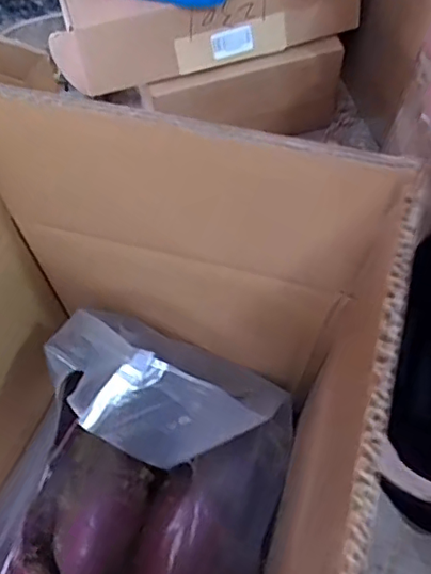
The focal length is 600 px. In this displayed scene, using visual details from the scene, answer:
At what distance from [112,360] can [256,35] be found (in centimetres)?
57.0

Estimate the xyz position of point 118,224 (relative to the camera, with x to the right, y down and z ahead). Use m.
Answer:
(-0.051, -0.033, 0.310)

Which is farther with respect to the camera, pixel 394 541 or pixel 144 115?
pixel 394 541

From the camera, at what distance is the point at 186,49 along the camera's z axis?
71.3cm

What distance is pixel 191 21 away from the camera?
27.36 inches

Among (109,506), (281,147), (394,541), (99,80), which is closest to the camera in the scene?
(281,147)

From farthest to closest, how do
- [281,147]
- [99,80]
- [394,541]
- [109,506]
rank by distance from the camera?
1. [99,80]
2. [394,541]
3. [109,506]
4. [281,147]

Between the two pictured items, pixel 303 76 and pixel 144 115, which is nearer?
pixel 144 115

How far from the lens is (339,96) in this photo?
895 millimetres

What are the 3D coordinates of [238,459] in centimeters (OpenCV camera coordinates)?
(1.5, 11.3, 40.2)

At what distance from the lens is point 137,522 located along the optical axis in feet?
1.280

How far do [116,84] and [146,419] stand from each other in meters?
0.531

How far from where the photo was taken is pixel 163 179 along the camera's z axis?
0.262m

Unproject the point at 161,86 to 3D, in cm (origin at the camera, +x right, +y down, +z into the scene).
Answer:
(-6.7, -24.9, 73.0)

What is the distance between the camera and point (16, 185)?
299mm

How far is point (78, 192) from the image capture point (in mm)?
291

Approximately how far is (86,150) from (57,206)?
0.059 metres

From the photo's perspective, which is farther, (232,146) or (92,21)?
(92,21)

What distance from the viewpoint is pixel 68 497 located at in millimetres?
382

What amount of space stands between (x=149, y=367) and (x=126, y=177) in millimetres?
90

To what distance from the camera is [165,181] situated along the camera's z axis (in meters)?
0.263

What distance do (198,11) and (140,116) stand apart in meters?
0.525

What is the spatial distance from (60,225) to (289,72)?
52.0 cm
